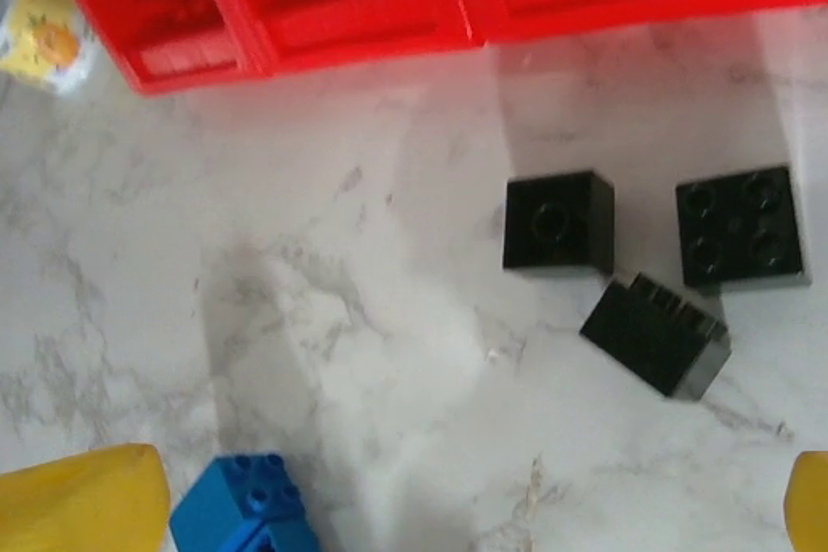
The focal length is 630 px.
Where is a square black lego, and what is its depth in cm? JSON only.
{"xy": [560, 215], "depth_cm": 20.5}
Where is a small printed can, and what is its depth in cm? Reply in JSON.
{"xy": [26, 31], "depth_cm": 43.7}
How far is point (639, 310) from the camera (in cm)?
17.3
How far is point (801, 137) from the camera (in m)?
0.19
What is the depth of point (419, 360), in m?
0.25
